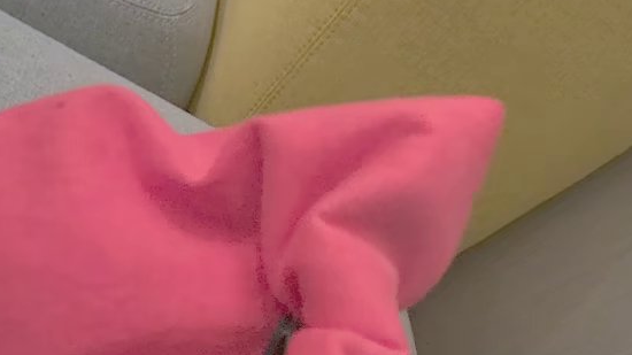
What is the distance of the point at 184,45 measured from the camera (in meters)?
0.512

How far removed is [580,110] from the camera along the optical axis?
0.440 metres

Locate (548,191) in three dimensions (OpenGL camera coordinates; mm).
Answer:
(209, -13, -510)

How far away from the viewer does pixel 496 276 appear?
1.863 feet

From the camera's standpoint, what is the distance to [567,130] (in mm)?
454

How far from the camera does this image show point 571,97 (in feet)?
1.418

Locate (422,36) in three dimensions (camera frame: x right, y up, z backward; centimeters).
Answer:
(7.2, 9.4, -40.6)

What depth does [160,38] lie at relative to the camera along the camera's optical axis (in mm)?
492

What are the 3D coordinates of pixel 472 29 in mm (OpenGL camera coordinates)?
(105, 97, -400)

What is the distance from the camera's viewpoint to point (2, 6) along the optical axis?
41.9 centimetres

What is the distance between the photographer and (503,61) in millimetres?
412

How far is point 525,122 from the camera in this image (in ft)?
1.460
